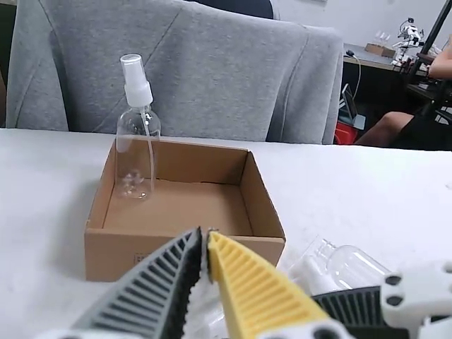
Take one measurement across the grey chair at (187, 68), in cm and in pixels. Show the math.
Physical size ~ 46.5 cm
Edges: (10, 59), (341, 77)
Size in the image = sqrt((341 - 10)**2 + (77 - 59)**2) = 331 px
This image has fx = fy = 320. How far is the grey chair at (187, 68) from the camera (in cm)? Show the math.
Depth = focal length * physical size / size in the image = 320 * 46.5 / 331 = 45.0 cm
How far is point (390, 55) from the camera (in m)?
1.655
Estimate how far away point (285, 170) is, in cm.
45.1
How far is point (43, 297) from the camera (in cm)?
23.1
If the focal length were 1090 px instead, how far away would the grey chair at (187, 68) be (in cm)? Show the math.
Depth = focal length * physical size / size in the image = 1090 * 46.5 / 331 = 153.1 cm
